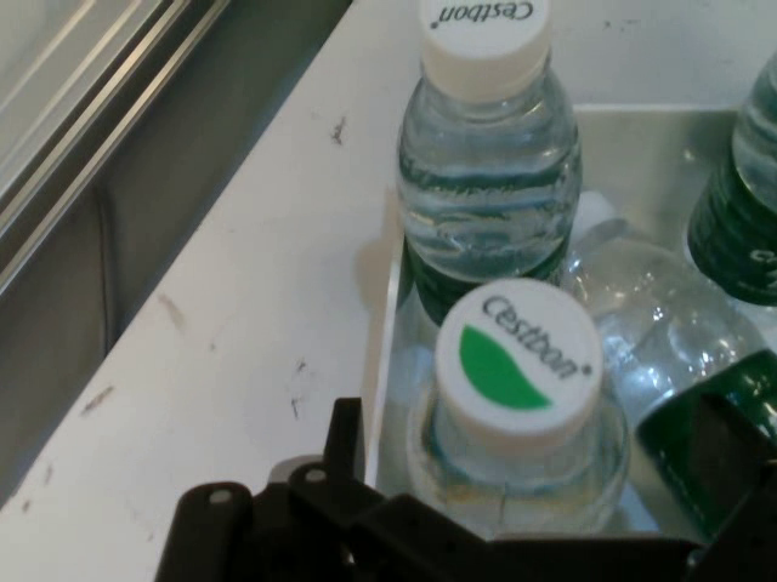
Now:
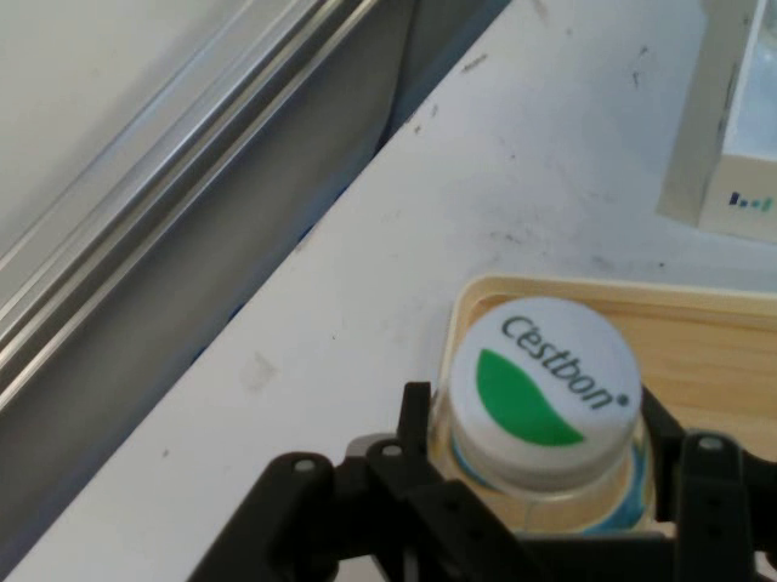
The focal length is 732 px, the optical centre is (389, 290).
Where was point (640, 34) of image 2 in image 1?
[296, 346]
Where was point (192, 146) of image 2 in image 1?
out of view
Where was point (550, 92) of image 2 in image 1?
[195, 435]
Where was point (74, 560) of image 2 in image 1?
out of view
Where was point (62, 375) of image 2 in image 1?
out of view
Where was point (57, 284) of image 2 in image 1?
out of view
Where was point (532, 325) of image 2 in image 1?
moved
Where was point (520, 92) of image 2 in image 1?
[157, 438]
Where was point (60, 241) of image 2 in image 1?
out of view
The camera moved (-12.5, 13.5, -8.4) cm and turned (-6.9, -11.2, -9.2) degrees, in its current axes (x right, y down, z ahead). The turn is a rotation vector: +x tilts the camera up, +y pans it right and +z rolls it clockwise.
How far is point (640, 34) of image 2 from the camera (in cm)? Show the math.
Same point in image 1: (296, 346)
Lens distortion: small
Without the rotation = (296, 346) rotated by (6.9, 11.2, 9.2) degrees = (439, 254)
Shift in y = 254 - 34 = 220 px
Pixels from centre = 254 - 290 = -36 px
Depth = (focal length * move down - pixels from centre * move ahead) / shift = (732 * 13.5 - (-36) * (-8.4)) / 220 = (9882 - 302.4) / 220 = 9579.6 / 220 = 43.5 cm
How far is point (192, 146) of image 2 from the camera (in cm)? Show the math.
Same point in image 1: out of view, so can't triangulate
Estimated depth ~ 51.7 cm
